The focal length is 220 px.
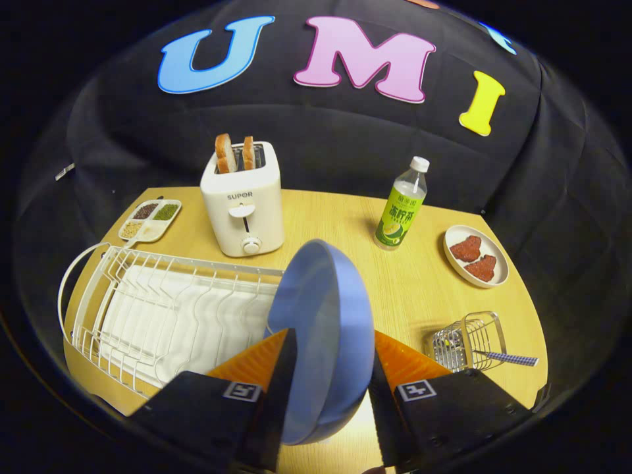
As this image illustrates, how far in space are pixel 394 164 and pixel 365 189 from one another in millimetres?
129

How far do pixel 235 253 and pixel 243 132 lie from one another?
0.368 m

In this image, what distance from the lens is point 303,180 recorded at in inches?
23.97

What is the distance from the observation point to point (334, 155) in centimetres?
55.3

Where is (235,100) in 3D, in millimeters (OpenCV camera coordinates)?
(-208, -389, 402)

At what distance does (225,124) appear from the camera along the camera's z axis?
450mm

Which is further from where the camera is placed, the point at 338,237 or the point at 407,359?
the point at 338,237

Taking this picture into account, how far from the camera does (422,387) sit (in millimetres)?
54

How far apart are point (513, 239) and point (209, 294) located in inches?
41.45

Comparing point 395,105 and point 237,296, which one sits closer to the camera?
point 237,296

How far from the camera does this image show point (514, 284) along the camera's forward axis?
352 millimetres

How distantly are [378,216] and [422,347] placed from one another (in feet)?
1.127

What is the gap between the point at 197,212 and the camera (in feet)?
1.475

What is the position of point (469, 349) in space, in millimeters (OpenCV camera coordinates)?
(178, 152, 171)

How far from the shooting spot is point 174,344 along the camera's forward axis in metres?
0.224

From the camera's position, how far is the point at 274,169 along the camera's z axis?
12.07 inches

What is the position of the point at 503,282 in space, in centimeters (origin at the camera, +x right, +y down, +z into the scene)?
(40.6, 11.0, 32.7)

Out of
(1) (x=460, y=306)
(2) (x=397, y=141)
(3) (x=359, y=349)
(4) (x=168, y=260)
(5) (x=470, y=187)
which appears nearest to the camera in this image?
(3) (x=359, y=349)

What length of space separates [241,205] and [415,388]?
29.4 cm

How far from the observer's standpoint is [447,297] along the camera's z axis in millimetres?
336

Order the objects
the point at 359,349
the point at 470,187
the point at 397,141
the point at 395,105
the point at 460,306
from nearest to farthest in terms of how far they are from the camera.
the point at 359,349 < the point at 460,306 < the point at 395,105 < the point at 397,141 < the point at 470,187

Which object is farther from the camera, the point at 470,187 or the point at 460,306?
the point at 470,187

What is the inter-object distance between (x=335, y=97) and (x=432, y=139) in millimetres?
320
